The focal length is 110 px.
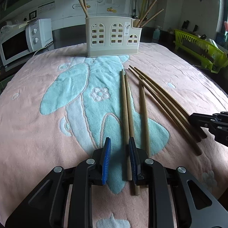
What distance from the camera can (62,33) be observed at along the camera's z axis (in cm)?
73.9

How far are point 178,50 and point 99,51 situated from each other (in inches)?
28.85

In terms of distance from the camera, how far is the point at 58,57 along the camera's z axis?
1.107 feet

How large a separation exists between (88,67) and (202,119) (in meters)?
0.285

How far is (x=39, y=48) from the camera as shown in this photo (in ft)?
1.732

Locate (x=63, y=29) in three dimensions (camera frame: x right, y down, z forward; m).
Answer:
(-0.499, -0.804, 0.719)

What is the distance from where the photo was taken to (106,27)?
0.256 meters

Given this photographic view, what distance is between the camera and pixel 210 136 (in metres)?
0.138

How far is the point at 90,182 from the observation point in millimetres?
62

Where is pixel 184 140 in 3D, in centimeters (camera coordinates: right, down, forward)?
(10.8, 4.2, 13.7)

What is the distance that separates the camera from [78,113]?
167mm

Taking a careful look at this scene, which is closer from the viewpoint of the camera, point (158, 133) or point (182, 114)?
point (158, 133)

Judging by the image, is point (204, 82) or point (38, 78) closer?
point (38, 78)

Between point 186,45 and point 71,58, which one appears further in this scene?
point 186,45

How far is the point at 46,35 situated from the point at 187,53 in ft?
3.589

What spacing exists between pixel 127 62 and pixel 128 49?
0.281 ft

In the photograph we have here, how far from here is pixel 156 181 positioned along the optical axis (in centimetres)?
5.3
